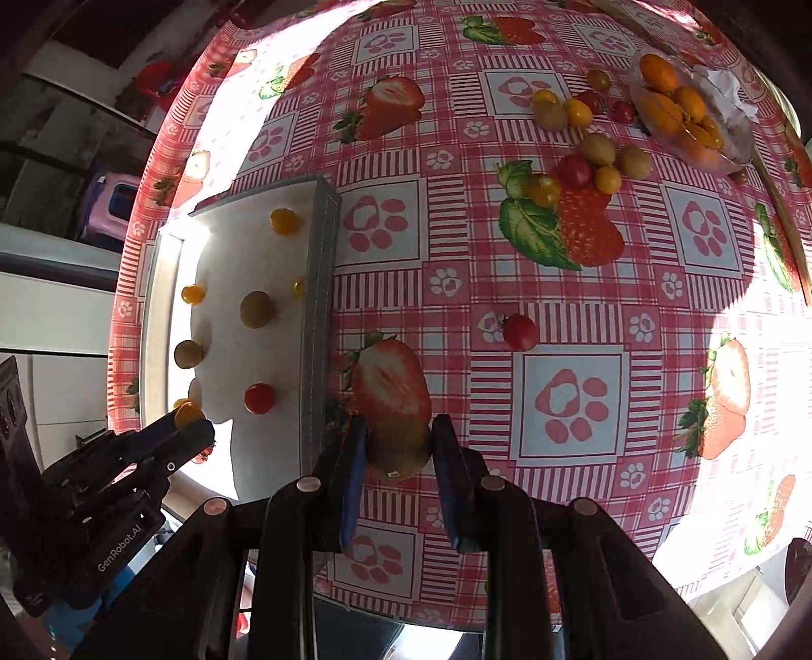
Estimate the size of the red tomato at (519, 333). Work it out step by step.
Actual span: about 2.1 cm
Edges: (511, 315), (528, 350)
Apparent span = sqrt((528 - 511)^2 + (350 - 315)^2) = 39 px
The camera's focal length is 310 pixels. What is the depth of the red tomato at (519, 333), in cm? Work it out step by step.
Distance = focal length * actual span / apparent span = 310 * 2.1 / 39 = 16.7 cm
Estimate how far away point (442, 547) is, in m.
0.18
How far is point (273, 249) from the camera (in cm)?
22.6
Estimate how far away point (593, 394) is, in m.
0.16
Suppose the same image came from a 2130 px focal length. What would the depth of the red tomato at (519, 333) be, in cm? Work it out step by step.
Distance = focal length * actual span / apparent span = 2130 * 2.1 / 39 = 114.7 cm
